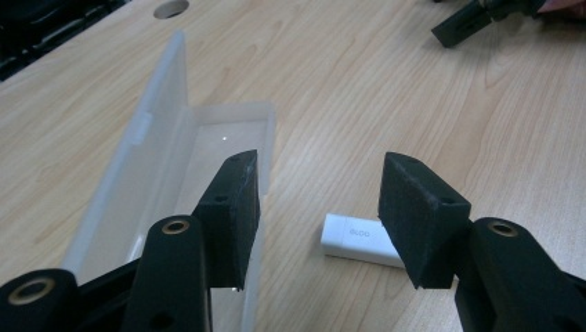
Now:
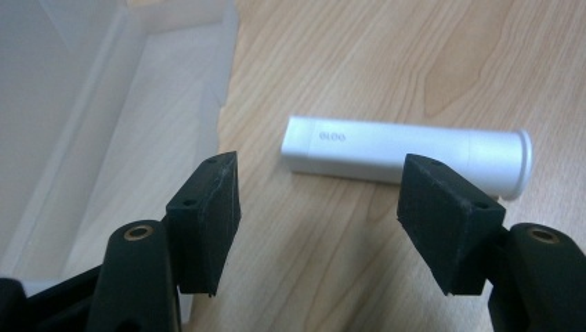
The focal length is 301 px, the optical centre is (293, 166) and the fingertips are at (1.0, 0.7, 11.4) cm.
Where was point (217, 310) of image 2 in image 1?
out of view
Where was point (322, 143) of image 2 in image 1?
[352, 237]
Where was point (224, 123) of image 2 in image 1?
[267, 209]
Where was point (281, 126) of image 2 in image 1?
[314, 216]
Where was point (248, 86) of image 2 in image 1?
[285, 177]
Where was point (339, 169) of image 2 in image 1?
[363, 255]
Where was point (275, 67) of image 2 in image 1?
[307, 163]
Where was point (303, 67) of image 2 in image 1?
[329, 164]
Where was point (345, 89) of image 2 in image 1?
[364, 186]
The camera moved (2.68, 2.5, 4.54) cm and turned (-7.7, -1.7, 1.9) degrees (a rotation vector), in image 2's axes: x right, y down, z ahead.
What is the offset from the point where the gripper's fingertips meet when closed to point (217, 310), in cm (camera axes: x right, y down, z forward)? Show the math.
In image 1: out of view, so can't triangulate
Depth: about 12.1 cm
Right of the camera = (x - centre x) * depth / focal length = (217 - 293) * 12.1 / 301 = -3.1 cm
Down from the camera = (y - centre y) * depth / focal length = (310 - 166) * 12.1 / 301 = 5.8 cm
Offset = (right, down, depth) - fingertips = (-3.1, 5.8, 12.1) - (1.0, 0.7, 11.4) = (-4.1, 5.1, 0.7) cm
Between the fingers? no
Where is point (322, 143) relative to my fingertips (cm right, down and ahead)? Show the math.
In image 1: (352, 237)
Lens distortion: small
Corrected for the turn = (352, 237) rotated by (7.7, 1.7, -1.9) degrees = (362, 194)
Shift in y = 194 - 143 = 51 px
Pixels from centre = 194 - 166 = 28 px
Depth = (focal length * move down - pixels from centre * move ahead) / shift = (301 * 2.5 - 28 * 4.54) / 51 = (752.5 - 127.12) / 51 = 625.38 / 51 = 12.3 cm
Right of the camera = (x - centre x) * depth / focal length = (322 - 293) * 12.3 / 301 = 1.2 cm
Down from the camera = (y - centre y) * depth / focal length = (143 - 166) * 12.3 / 301 = -0.9 cm
Offset = (right, down, depth) - fingertips = (1.2, -0.9, 12.3) - (1.0, 0.7, 11.4) = (0.2, -1.6, 0.9) cm
Between the fingers? maybe
